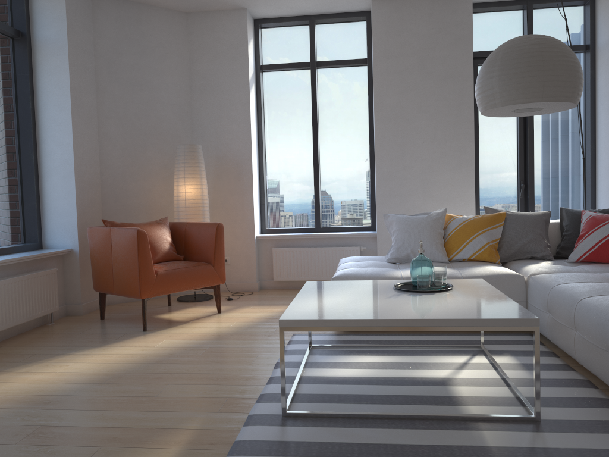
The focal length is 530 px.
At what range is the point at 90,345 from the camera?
145 inches

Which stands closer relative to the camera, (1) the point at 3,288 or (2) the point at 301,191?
(1) the point at 3,288

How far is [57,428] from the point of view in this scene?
2.31m

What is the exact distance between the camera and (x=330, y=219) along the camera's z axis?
6027mm

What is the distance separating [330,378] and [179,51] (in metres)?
4.11

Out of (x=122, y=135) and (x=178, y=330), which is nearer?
(x=178, y=330)

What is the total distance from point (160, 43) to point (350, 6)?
79.7 inches

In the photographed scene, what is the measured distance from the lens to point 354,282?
3.27 meters

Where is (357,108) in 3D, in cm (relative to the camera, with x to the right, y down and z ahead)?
(59, -135, 592)

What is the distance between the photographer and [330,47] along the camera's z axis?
592 cm

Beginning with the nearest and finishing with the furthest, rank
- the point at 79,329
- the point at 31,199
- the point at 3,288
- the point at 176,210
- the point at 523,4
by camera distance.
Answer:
the point at 3,288 → the point at 79,329 → the point at 31,199 → the point at 176,210 → the point at 523,4

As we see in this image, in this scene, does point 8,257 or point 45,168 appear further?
point 45,168

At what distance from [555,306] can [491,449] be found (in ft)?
4.47

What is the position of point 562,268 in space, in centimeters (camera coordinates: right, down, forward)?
(181, 28, 370)

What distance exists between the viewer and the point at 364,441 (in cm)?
206

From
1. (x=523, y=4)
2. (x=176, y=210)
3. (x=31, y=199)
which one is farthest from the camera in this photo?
(x=523, y=4)

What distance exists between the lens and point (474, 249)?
164 inches

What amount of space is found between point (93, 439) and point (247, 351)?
1316 millimetres

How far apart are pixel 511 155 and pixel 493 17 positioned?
1.49 metres

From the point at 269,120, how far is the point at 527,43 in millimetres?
3510

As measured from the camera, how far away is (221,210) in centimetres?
569

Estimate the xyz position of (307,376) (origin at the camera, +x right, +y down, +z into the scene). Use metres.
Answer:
(0.02, 0.80, 2.83)

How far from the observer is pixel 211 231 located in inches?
180
